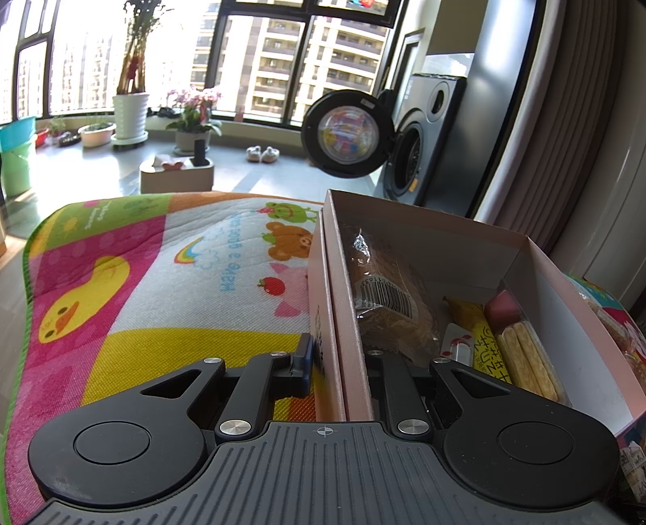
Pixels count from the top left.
Q1. Point to a barcode, then give the depth in inches. If something is missing from the image, reply "skip".
A1. x=384, y=299, 5.8 inches

Q2. More than 10 inches between the camera and the yellow printed packet? If something is missing from the image, reply "skip".
A2. No

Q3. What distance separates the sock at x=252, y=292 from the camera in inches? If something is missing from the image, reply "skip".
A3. skip

Q4. Locate a pale pink cardboard box and estimate the distance from the camera (inches). If something is missing from the image, reply "skip".
A4. x=343, y=307, 4.4 inches

